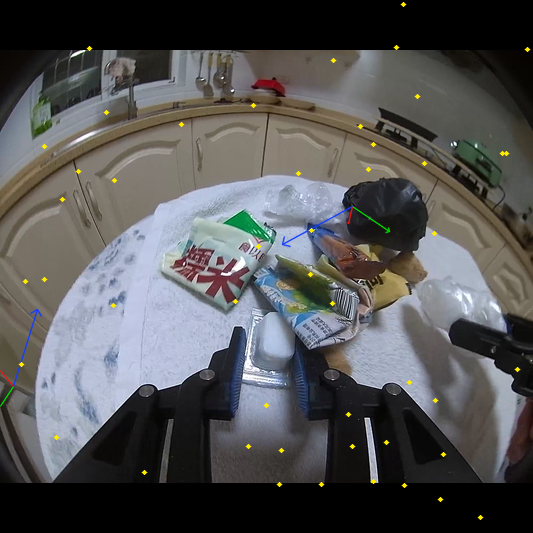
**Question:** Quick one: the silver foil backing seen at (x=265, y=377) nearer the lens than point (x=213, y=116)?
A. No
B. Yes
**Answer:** B

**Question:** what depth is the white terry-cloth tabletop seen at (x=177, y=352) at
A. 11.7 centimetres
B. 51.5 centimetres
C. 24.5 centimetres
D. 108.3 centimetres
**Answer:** A

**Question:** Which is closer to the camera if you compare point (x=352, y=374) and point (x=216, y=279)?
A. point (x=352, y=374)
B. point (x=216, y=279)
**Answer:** A

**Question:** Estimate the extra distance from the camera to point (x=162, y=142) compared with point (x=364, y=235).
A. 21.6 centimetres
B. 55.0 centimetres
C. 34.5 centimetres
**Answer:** C

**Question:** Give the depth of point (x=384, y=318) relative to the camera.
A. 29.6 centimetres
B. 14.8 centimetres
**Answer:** B

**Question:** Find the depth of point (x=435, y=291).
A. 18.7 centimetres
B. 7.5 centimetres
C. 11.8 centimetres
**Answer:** C

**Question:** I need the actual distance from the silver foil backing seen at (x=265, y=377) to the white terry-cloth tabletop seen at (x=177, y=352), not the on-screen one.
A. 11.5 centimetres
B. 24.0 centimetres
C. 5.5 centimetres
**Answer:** C

